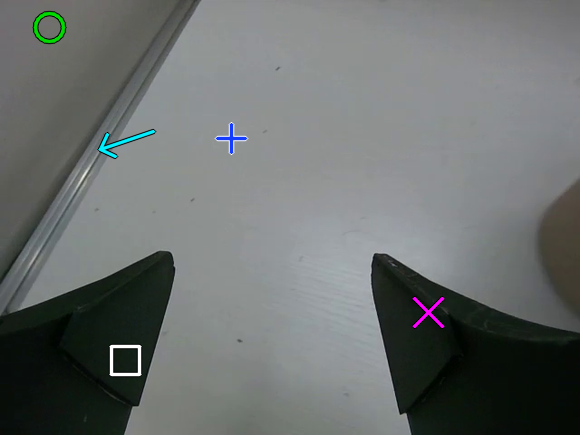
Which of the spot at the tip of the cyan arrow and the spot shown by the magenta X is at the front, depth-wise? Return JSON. {"value": "spot shown by the magenta X"}
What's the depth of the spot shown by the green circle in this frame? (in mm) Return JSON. {"value_mm": 398}
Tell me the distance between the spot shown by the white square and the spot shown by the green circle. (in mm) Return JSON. {"value_mm": 446}
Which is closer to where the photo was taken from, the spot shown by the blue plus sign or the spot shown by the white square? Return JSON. {"value": "spot shown by the white square"}
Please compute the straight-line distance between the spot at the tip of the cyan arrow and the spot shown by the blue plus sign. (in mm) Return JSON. {"value_mm": 172}
